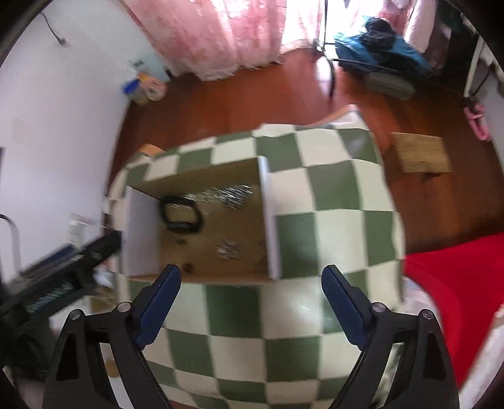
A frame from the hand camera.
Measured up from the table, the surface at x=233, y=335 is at 0.0 centimeters.
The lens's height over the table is 23.9 centimeters.
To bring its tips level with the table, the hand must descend 10.8 centimeters.
